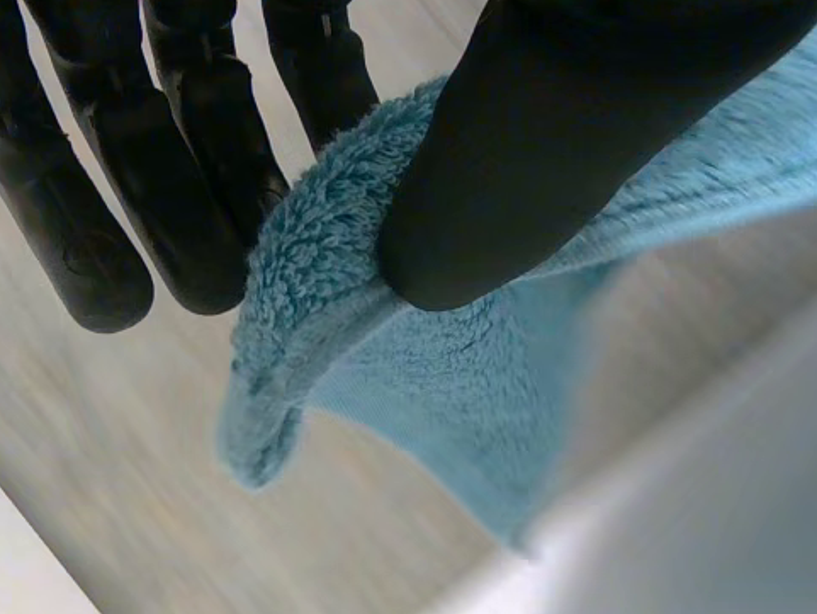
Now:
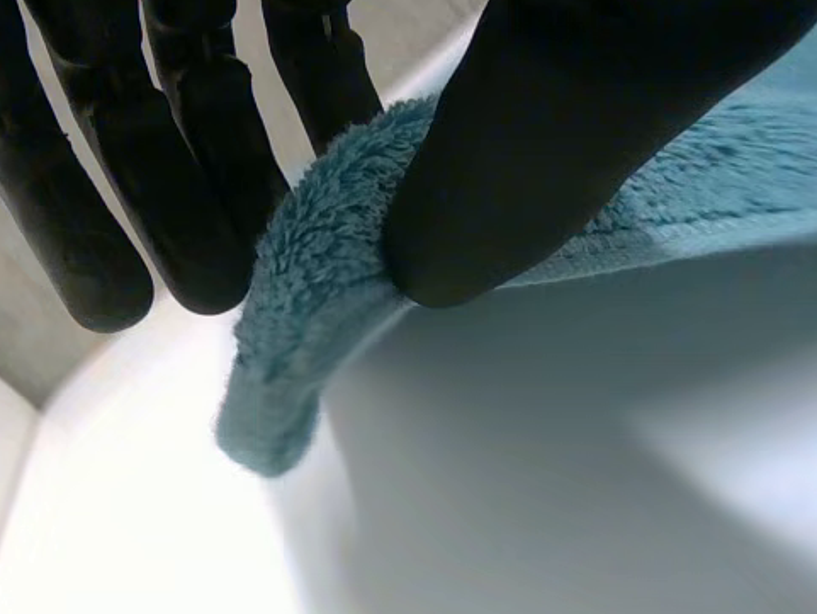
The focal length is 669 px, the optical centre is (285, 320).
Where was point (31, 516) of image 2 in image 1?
out of view
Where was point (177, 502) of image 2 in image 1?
out of view
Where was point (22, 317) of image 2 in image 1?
out of view
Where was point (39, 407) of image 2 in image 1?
out of view
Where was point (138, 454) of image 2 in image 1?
out of view
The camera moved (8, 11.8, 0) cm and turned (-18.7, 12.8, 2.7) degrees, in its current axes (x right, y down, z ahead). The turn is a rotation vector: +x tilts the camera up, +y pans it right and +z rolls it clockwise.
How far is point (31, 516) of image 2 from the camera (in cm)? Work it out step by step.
In image 1: out of view, so can't triangulate
Depth by eye ~ 45.8 cm
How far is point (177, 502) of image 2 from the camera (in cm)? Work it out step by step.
In image 1: out of view, so can't triangulate
Depth by eye ~ 33.5 cm
